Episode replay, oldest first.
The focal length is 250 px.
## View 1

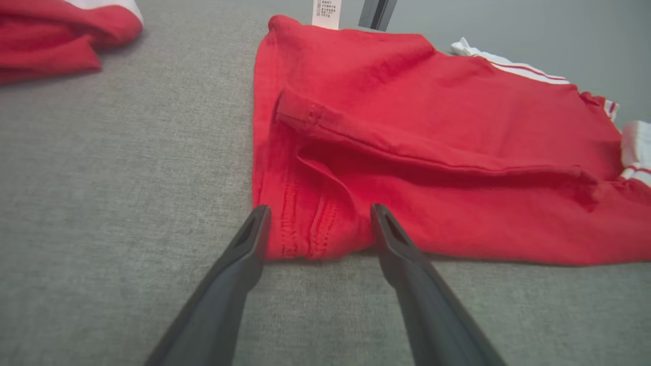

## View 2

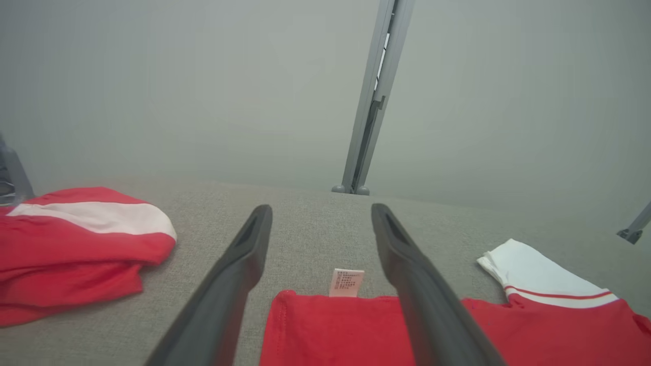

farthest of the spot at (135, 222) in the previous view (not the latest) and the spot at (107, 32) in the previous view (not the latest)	spot at (107, 32) in the previous view (not the latest)
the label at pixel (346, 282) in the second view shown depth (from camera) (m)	0.23
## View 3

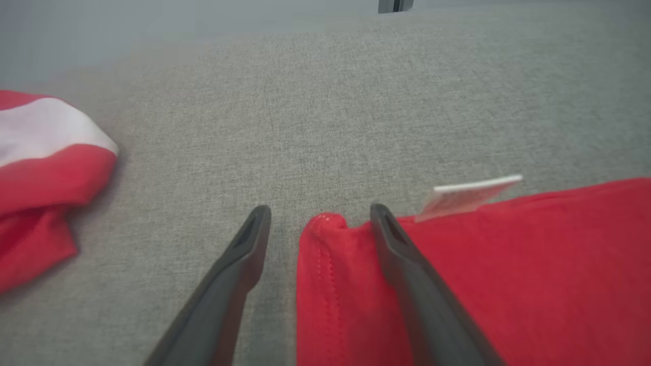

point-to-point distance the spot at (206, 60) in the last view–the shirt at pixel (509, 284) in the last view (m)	0.26
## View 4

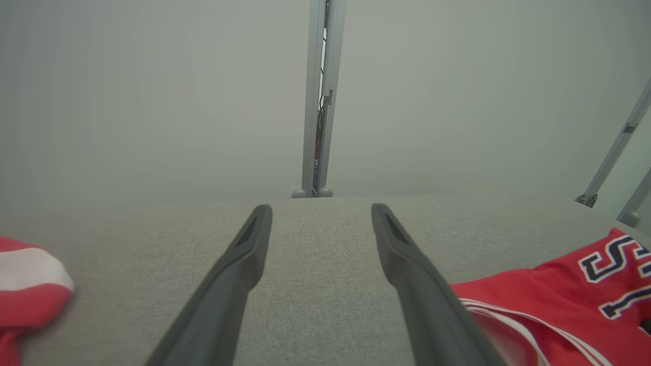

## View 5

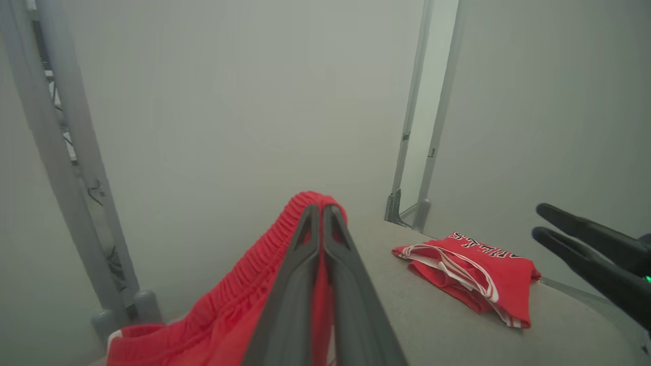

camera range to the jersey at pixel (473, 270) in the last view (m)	0.40
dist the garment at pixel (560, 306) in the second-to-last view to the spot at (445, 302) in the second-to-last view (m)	0.23
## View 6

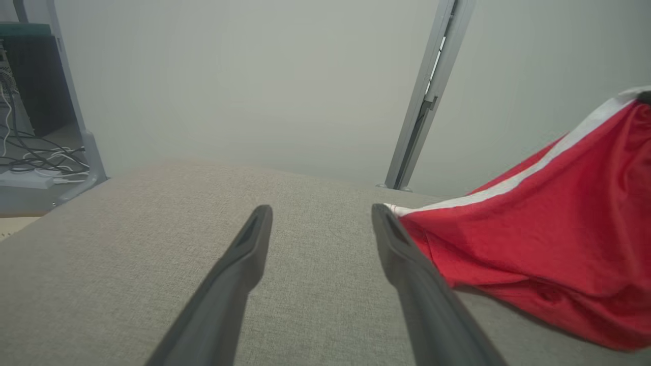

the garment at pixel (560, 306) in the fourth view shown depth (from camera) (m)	0.20
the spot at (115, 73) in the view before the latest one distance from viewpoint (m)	0.40
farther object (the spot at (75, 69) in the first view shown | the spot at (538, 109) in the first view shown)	spot at (538, 109) in the first view shown
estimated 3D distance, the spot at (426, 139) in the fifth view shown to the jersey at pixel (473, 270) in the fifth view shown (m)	0.79
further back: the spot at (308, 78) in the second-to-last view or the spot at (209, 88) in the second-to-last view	spot at (308, 78) in the second-to-last view
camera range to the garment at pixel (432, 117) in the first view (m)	0.18
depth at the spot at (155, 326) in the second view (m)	0.19
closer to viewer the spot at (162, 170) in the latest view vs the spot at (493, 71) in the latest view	spot at (162, 170) in the latest view
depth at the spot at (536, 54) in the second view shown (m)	0.59
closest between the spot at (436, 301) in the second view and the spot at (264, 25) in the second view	spot at (436, 301) in the second view
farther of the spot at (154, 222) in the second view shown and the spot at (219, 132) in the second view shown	spot at (219, 132) in the second view shown
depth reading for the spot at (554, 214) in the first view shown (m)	0.15
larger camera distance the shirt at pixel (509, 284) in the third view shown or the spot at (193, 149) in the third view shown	spot at (193, 149) in the third view shown
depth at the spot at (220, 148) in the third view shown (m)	0.15
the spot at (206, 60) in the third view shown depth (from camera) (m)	0.22
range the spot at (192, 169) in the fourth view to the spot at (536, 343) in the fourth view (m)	0.66
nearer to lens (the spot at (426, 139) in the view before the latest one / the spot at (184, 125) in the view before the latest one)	spot at (184, 125) in the view before the latest one
